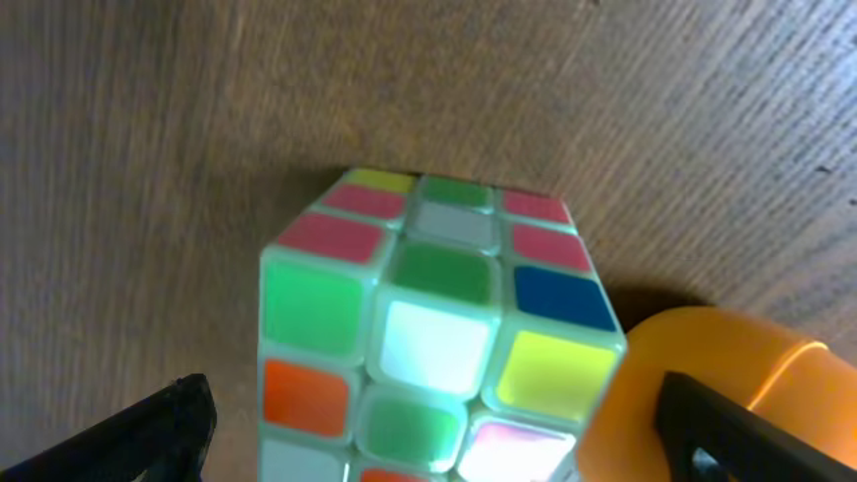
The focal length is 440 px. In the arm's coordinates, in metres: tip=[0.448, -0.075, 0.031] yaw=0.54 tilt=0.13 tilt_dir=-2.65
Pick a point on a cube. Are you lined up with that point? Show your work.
Cube: at (438, 292)
Going straight down, the gripper lands at: (423, 398)
Gap right in the image ≈ 0.004 m
Gap up in the image ≈ 0.038 m
Image right, in the arm's axes = (cos(yaw), sin(yaw)) = (cos(0.54), sin(0.54)) = (0.858, 0.514)
Image up, in the arm's axes = (-sin(yaw), cos(yaw)) = (-0.514, 0.858)
Move = gap right × image right + gap up × image up = 0.004 × (0.858, 0.514) + 0.038 × (-0.514, 0.858) = (-0.016, 0.035) m
Goal = tip + move = (0.448, -0.075) + (-0.016, 0.035) = (0.432, -0.040) m
Length of the move = √((-0.016)² + 0.035²) = 0.038 m
Lined up (within 0.02 m)? 0.038 ≥ 0.02, so no
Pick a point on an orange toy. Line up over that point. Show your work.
Orange toy: at (771, 368)
Going straight down, the gripper lands at: (423, 398)
Gap right in the image ≈ 0.071 m
Gap up in the image ≈ 0.011 m
Image right, in the arm's axes = (cos(yaw), sin(yaw)) = (cos(0.54), sin(0.54)) = (0.858, 0.514)
Image up, in the arm's axes = (-sin(yaw), cos(yaw)) = (-0.514, 0.858)
Move = gap right × image right + gap up × image up = 0.071 × (0.858, 0.514) + 0.011 × (-0.514, 0.858) = (0.055, 0.046) m
Goal = tip + move = (0.448, -0.075) + (0.055, 0.046) = (0.503, -0.029) m
Length of the move = √(0.055² + 0.046²) = 0.072 m
Lined up already (within 0.02 m)? 0.072 ≥ 0.02, so no
